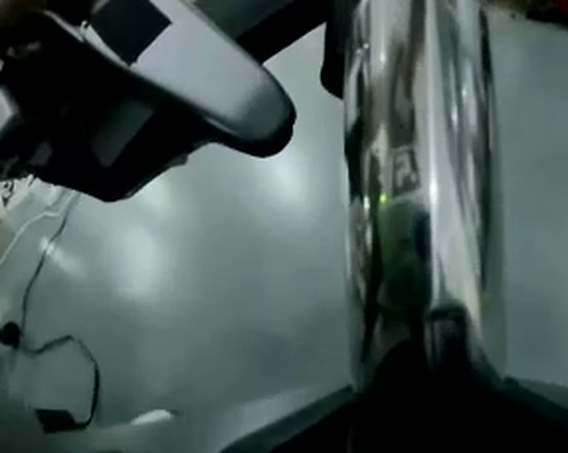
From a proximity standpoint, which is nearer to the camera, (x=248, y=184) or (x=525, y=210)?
(x=525, y=210)

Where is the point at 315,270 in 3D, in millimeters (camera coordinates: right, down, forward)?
(48, 70, 492)

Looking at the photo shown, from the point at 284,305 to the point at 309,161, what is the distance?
34.5 cm

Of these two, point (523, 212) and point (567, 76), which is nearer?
point (523, 212)

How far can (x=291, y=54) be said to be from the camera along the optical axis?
129.3cm

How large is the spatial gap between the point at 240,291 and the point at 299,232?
5.67 inches

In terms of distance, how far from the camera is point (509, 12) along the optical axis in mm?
1033

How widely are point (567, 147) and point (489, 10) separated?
1282mm

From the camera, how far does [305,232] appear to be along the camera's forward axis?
1.815 ft

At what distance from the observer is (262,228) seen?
1.995ft

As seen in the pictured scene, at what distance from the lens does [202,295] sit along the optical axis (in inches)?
22.39

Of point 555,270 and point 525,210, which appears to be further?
point 525,210

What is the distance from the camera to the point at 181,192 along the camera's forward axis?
835 mm

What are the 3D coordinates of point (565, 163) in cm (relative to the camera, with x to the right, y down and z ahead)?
(52.1, -13.4, 39.1)

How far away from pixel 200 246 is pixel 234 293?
0.161 meters

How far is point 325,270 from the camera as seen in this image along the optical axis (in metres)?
0.483

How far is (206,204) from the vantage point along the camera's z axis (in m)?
0.742

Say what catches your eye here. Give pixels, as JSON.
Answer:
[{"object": "chrome wand", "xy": [412, 165]}]
